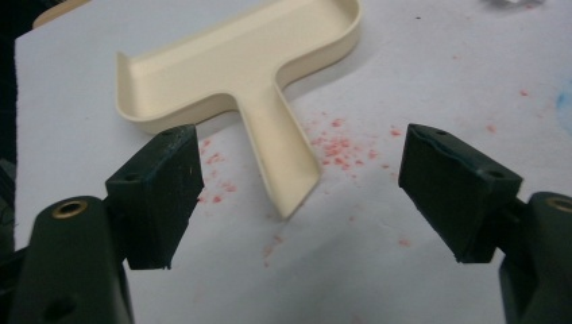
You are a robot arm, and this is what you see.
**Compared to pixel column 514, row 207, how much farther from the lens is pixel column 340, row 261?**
2.4 inches

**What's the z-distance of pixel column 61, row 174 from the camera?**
7.7 inches

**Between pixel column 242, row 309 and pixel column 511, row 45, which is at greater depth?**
pixel column 511, row 45

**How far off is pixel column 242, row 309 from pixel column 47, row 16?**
17.6 inches

